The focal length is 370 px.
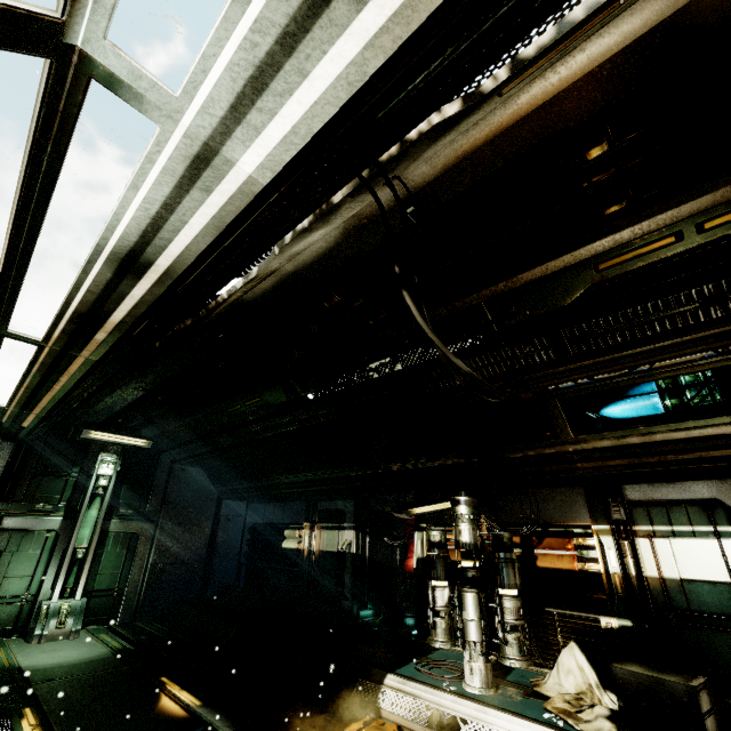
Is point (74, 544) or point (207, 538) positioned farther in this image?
point (207, 538)

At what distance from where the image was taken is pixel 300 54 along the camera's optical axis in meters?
1.51

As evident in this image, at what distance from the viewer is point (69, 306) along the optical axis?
10.8ft

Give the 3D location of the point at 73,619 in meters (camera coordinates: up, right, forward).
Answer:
(-5.65, -6.49, 8.12)

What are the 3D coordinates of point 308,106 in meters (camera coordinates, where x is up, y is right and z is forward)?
(1.20, -0.26, 1.69)

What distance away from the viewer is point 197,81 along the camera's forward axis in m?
1.61

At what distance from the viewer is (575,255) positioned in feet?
11.3

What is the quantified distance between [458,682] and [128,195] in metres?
6.66

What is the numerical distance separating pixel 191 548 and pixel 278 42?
12.6 m

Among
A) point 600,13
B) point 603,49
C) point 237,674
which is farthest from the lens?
point 237,674

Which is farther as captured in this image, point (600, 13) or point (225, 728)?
point (225, 728)

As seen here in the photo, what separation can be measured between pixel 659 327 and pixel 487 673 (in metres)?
4.75

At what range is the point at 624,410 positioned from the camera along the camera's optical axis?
5094mm

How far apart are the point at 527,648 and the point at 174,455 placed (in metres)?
9.85

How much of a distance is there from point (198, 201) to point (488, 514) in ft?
22.4

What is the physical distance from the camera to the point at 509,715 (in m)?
4.16

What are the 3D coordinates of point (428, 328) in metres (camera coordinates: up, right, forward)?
(0.22, 0.38, 2.21)

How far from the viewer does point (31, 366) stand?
15.0 feet

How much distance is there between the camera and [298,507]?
10.6 meters

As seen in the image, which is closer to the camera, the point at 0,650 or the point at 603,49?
the point at 603,49

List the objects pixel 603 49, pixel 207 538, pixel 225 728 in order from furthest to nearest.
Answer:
1. pixel 207 538
2. pixel 225 728
3. pixel 603 49

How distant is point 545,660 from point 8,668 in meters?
8.78

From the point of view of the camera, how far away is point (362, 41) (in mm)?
1463
